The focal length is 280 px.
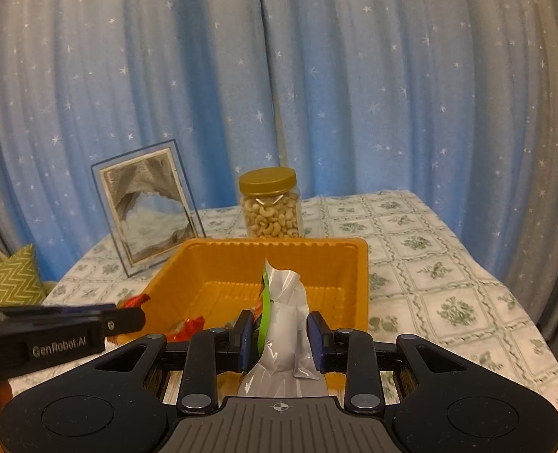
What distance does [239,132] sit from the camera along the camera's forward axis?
26.57 inches

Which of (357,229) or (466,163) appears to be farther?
(466,163)

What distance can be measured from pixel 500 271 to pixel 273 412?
49.75 inches

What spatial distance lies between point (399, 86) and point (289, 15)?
315 millimetres

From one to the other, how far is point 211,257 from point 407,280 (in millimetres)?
292

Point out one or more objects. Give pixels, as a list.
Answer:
- green zigzag cushion (8, 279)

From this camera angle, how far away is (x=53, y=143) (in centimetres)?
70.9

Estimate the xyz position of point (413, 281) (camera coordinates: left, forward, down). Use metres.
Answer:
(-0.191, 0.374, 0.076)

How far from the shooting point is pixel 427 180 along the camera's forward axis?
77.2 centimetres

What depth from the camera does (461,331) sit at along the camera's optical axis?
27.8 centimetres

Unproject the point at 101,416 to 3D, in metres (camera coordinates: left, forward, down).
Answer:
(0.038, 0.042, 0.039)

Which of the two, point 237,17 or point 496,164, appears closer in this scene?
point 237,17

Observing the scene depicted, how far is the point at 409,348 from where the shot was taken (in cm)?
7.5

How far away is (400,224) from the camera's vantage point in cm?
52.7

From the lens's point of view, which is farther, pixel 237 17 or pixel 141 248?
pixel 237 17

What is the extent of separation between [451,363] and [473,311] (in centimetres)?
31.6

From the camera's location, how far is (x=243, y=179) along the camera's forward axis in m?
0.47

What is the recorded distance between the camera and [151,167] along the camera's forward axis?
49.9 centimetres
